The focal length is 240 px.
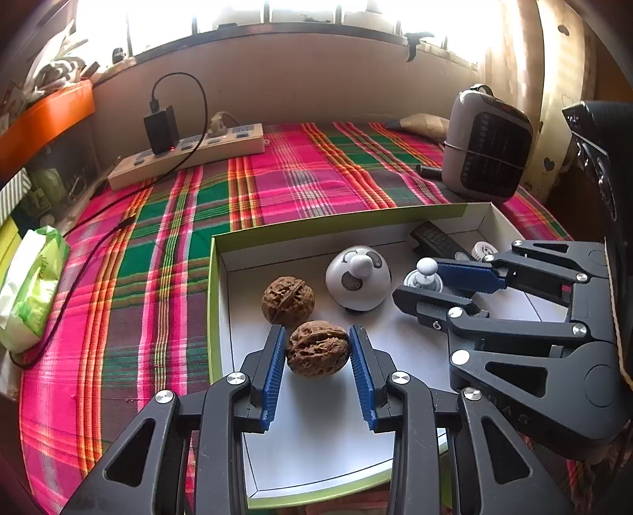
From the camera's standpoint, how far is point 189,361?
124mm

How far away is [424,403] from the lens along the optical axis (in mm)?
62

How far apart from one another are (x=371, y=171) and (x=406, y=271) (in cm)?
15.4

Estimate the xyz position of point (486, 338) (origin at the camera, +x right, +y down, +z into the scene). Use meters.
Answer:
(0.070, 0.029, 0.080)

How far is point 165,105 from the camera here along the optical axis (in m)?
0.318

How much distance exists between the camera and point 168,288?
15.7 cm

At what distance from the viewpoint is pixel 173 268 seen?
16.9cm

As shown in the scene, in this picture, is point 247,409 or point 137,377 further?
point 137,377

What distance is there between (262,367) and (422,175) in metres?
0.295

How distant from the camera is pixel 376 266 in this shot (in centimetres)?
14.8

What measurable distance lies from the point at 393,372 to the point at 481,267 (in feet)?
0.286

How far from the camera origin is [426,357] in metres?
0.128

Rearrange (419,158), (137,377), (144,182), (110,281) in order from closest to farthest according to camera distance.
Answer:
(137,377) → (110,281) → (144,182) → (419,158)

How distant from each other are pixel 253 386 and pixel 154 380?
0.092m

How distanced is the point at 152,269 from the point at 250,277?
0.295 ft

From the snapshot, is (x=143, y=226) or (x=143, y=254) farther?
(x=143, y=226)

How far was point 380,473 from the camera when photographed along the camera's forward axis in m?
0.086

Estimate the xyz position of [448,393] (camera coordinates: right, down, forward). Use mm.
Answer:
(47, 44, 69)

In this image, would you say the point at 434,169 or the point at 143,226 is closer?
the point at 143,226

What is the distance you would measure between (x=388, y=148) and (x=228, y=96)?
31.0cm

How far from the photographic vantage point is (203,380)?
0.118 meters

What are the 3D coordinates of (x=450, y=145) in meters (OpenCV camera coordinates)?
(0.150, -0.138, 0.217)

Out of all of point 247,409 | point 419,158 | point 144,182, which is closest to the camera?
point 247,409
